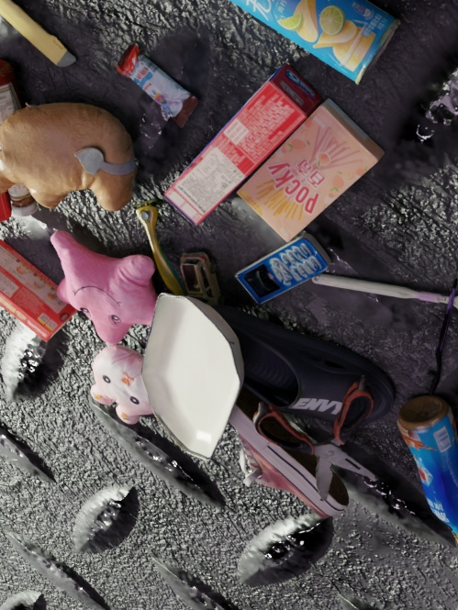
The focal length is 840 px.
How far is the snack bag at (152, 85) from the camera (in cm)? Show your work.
Edge pixels: (122, 55), (189, 115)
Physical span across the line of sight ≈ 10.1 cm
Apparent span = sqrt((189 - 122)^2 + (115 - 55)^2) = 90 px
Distance = focal length * physical span / apparent span = 840 * 10.1 / 90 = 94.3 cm
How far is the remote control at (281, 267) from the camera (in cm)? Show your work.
Edge pixels: (247, 292), (322, 248)
Physical span across the line of sight ≈ 10.4 cm
Apparent span = sqrt((322 - 247)^2 + (292 - 248)^2) = 87 px
Distance = focal length * physical span / apparent span = 840 * 10.4 / 87 = 100.4 cm
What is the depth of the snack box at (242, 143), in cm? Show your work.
Edge pixels: (305, 80), (179, 212)
Physical span across the line of sight ≈ 20.0 cm
Apparent span = sqrt((305 - 179)^2 + (212 - 80)^2) = 182 px
Distance = focal length * physical span / apparent span = 840 * 20.0 / 182 = 92.3 cm
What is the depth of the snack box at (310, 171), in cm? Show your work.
Edge pixels: (259, 218), (355, 123)
Physical span across the line of sight ≈ 14.8 cm
Apparent span = sqrt((355 - 259)^2 + (218 - 123)^2) = 135 px
Distance = focal length * physical span / apparent span = 840 * 14.8 / 135 = 92.1 cm
